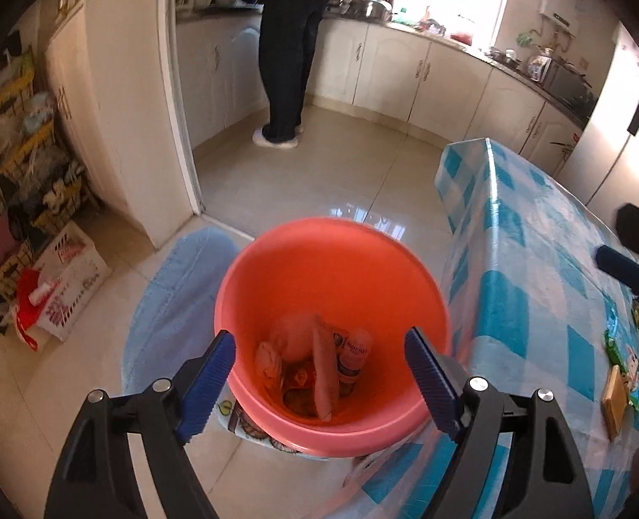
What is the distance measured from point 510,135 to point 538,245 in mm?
1641

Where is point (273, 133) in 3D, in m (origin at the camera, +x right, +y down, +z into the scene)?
(-0.238, -0.657, 1.212)

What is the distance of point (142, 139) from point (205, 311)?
62.7 cm

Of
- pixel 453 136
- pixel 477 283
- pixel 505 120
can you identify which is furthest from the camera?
pixel 453 136

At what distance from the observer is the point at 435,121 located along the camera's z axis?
140.9 cm

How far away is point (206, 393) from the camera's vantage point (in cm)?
7.9

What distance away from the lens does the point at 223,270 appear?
303 millimetres

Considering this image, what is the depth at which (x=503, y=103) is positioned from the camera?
1.071 m

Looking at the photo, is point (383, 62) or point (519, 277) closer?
point (519, 277)

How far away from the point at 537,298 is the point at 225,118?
1.428 meters

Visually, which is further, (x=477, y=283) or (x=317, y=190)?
(x=317, y=190)

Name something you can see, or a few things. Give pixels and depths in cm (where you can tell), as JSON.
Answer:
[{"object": "green wrapper", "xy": [616, 355]}, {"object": "table", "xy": [532, 263], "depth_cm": 16.7}, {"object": "person", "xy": [285, 74], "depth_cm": 95.7}, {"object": "yellowish block", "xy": [616, 401]}, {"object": "cardboard box", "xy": [72, 276]}, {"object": "orange bucket", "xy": [324, 276], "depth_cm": 29.3}]

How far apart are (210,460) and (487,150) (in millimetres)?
884

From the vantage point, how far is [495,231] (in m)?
0.181

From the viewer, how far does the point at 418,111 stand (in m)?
1.417

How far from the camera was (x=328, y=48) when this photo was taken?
1.314 m

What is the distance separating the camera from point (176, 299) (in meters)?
0.241

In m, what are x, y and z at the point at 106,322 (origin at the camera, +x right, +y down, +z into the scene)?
(-0.705, 0.203, 0.615)
